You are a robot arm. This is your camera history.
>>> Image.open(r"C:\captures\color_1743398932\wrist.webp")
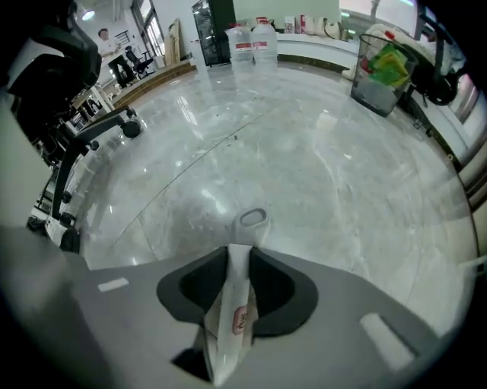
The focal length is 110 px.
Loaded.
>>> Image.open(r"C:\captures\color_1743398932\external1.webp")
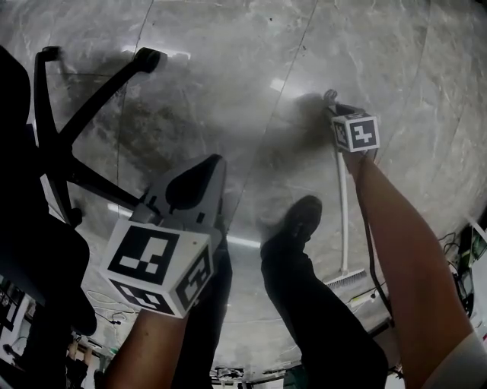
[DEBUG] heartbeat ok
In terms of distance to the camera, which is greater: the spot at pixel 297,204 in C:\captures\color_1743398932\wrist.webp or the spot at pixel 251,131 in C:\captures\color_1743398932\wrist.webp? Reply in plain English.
Seen from the camera, of the spot at pixel 297,204 in C:\captures\color_1743398932\wrist.webp and the spot at pixel 251,131 in C:\captures\color_1743398932\wrist.webp the further one is the spot at pixel 251,131 in C:\captures\color_1743398932\wrist.webp.

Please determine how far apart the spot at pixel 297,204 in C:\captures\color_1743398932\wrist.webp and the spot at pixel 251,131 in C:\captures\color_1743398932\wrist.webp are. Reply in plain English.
The actual distance between the spot at pixel 297,204 in C:\captures\color_1743398932\wrist.webp and the spot at pixel 251,131 in C:\captures\color_1743398932\wrist.webp is close to 15.5 centimetres.

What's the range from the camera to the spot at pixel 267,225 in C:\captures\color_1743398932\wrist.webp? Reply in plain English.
The spot at pixel 267,225 in C:\captures\color_1743398932\wrist.webp appears at a camera distance of 11.9 centimetres.

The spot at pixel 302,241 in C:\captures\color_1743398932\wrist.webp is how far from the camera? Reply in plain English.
Measured from the camera, the spot at pixel 302,241 in C:\captures\color_1743398932\wrist.webp is 10.6 centimetres away.

